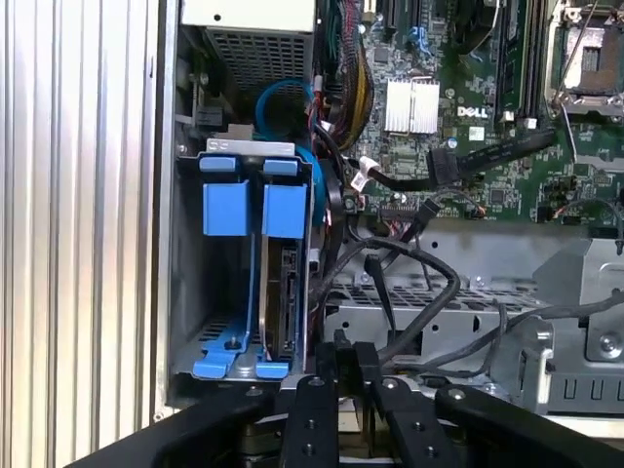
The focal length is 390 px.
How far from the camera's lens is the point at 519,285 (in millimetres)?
356

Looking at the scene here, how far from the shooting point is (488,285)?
1.161 feet

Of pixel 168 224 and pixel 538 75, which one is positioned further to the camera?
pixel 538 75

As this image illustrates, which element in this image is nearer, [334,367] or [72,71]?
[334,367]

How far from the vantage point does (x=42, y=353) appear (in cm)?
34.4

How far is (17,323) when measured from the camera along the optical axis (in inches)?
13.46

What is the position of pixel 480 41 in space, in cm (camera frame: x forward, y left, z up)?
(27.3, -12.0, 14.1)

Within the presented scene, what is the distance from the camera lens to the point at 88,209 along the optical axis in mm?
340

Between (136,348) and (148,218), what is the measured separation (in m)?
0.119

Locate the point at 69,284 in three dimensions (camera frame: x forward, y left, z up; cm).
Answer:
(34.3, 21.8, -4.1)

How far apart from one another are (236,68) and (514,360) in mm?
243

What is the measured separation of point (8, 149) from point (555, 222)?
1.596 ft

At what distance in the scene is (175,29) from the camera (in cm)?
17.7

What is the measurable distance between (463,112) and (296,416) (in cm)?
30.9

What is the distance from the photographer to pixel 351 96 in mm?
256

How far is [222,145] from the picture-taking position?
192 millimetres

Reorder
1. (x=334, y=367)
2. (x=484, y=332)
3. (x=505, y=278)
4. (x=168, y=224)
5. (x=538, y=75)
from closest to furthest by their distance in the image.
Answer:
(x=334, y=367), (x=168, y=224), (x=484, y=332), (x=538, y=75), (x=505, y=278)

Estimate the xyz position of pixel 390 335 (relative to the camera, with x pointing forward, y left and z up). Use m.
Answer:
(0.254, -0.051, -0.064)

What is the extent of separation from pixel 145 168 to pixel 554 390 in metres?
0.368

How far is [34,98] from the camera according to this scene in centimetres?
33.3

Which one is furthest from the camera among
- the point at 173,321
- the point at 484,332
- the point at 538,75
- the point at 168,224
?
the point at 538,75

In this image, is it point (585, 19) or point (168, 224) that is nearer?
point (168, 224)

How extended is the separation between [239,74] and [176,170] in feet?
0.283
